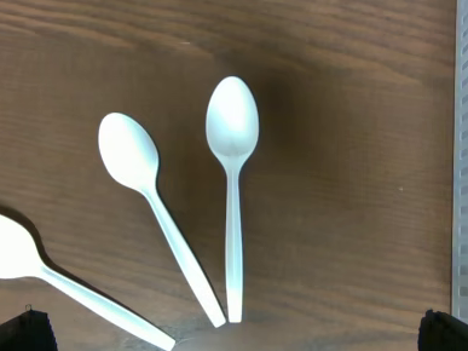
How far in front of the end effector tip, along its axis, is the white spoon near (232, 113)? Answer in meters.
0.205
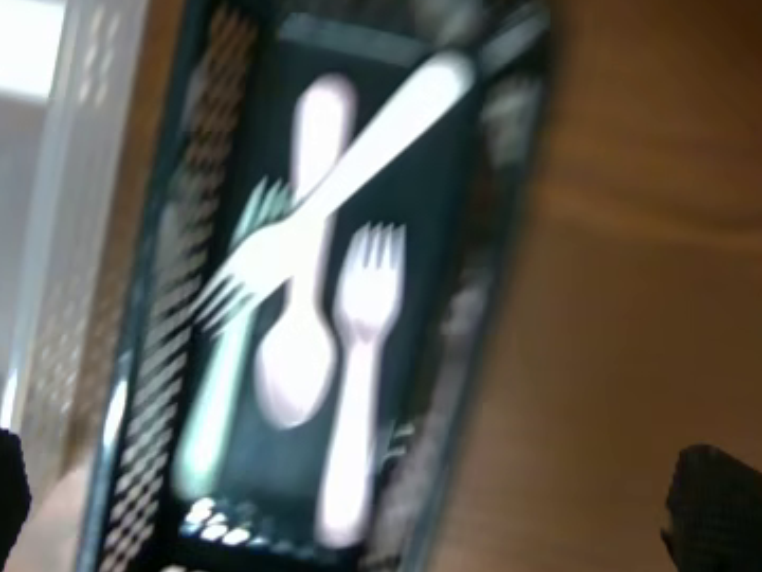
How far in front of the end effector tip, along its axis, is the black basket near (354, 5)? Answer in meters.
0.229
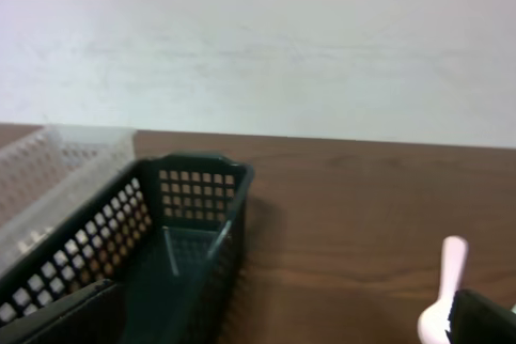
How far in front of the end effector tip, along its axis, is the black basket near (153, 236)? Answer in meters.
0.244
